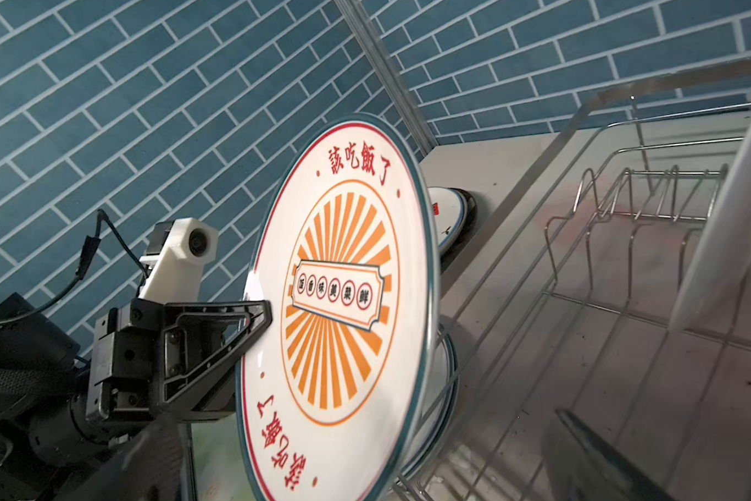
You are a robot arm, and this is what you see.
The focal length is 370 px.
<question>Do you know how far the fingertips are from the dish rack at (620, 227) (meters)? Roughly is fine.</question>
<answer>0.41</answer>
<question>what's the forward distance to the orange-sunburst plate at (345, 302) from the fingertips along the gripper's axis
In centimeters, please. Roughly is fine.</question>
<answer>8</answer>
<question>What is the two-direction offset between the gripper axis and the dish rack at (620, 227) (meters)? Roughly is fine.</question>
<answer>right: 0.28, down: 0.10</answer>
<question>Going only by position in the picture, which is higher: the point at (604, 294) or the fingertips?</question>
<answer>the point at (604, 294)</answer>
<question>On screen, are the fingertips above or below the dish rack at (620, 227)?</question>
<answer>below</answer>
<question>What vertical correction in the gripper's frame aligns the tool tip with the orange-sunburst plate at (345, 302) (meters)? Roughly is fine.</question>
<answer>down: 0.03</answer>
